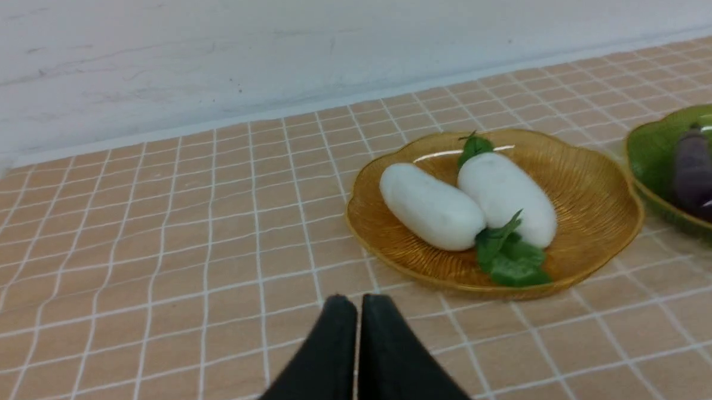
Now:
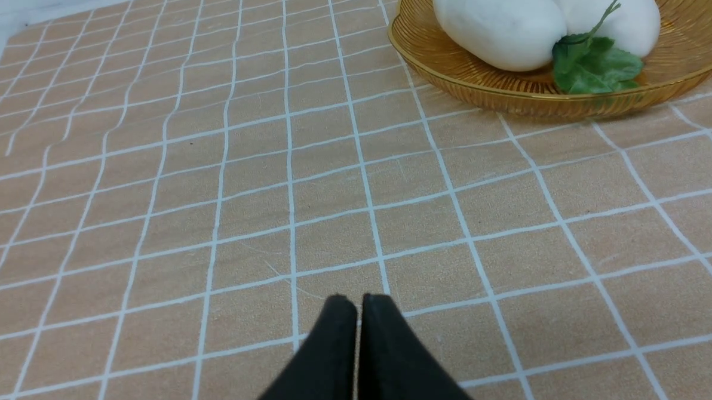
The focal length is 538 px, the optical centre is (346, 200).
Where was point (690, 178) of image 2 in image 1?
[583, 355]
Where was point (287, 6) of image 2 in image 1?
[255, 167]
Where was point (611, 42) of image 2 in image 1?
[519, 236]
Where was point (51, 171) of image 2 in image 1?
[44, 331]
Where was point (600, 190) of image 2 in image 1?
[516, 365]
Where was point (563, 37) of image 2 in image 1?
[483, 230]
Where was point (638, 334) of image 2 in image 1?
out of view
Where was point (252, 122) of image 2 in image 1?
[229, 285]
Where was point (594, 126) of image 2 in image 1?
[512, 304]
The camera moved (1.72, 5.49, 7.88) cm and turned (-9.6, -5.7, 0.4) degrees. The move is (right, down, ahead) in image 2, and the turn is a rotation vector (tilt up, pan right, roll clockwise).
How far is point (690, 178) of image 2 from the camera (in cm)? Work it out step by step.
Match in image 1: (583, 355)
Lens distortion: small
Corrected for the turn = (583, 355) rotated by (9.6, 5.7, -0.4) degrees = (641, 264)
Disparity in y = 264 - 178 = 86 px
Pixels from centre = 264 - 200 = 64 px
Depth = (focal length · move down - pixels from centre · move ahead) / disparity = (538 · 5.49 - 64 · 7.88) / 86 = (2953.62 - 504.32) / 86 = 2449.3 / 86 = 28.5 cm
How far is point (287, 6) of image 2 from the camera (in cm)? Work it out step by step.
Match in image 1: (255, 167)
Lens distortion: small
Corrected for the turn = (255, 167) rotated by (9.6, 5.7, -0.4) degrees = (307, 76)
Disparity in y = 76 - 6 = 70 px
Pixels from centre = 76 - 200 = -124 px
Depth = (focal length · move down - pixels from centre · move ahead) / disparity = (538 · 5.49 - (-124) · 7.88) / 70 = (2953.62 - (-977.12)) / 70 = 3930.74 / 70 = 56.2 cm
